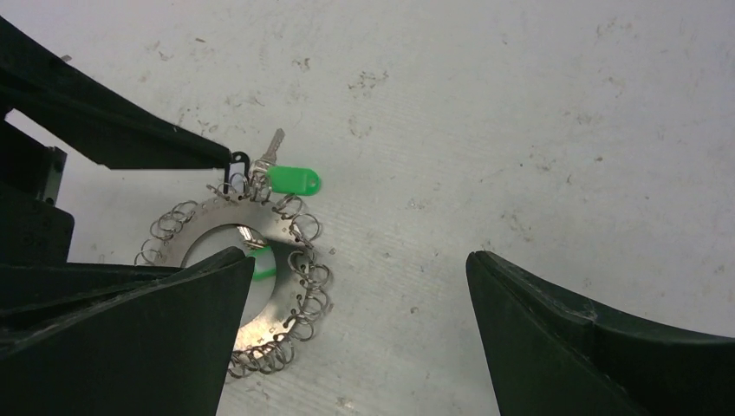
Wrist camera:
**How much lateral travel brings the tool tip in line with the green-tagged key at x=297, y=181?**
left by 5.4 centimeters

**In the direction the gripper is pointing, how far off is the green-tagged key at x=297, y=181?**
14.1 centimeters

